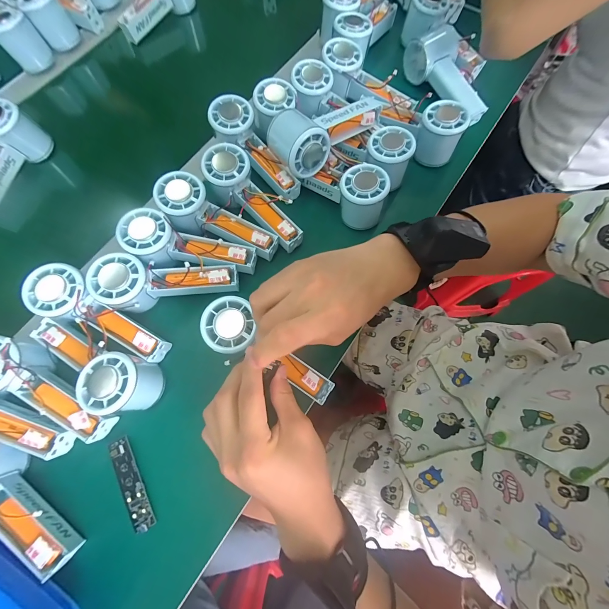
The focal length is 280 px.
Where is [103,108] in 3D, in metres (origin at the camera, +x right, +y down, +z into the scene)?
(-0.684, -0.669, 0.951)

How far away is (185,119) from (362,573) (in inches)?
50.90

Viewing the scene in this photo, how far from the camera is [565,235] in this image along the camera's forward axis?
0.899 feet

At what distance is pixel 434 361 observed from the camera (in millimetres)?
453

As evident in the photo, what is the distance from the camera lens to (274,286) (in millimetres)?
230

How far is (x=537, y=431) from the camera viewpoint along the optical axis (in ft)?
0.92

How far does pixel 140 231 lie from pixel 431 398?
1.576ft

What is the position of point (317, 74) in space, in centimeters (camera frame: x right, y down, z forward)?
(1.8, -30.9, 37.5)

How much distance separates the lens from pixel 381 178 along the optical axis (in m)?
0.33

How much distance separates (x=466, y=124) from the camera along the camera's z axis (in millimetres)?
345

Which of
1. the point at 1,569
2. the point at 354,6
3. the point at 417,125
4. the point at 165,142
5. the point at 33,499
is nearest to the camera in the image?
the point at 1,569

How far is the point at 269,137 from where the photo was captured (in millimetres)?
344

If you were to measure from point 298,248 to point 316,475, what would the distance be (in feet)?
0.84

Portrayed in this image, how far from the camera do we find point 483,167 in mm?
597

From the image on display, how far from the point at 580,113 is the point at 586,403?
1.535 feet

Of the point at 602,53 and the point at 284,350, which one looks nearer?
the point at 284,350

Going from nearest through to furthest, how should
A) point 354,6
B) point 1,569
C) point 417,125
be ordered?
1. point 1,569
2. point 417,125
3. point 354,6

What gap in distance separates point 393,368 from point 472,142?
37.5 cm

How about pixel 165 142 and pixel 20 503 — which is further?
pixel 165 142

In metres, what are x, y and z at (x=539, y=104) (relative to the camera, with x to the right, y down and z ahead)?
(0.421, -0.359, 0.500)

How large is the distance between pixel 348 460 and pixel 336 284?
1.189 ft

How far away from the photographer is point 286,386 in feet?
0.83

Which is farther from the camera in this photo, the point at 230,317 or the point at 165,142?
the point at 165,142
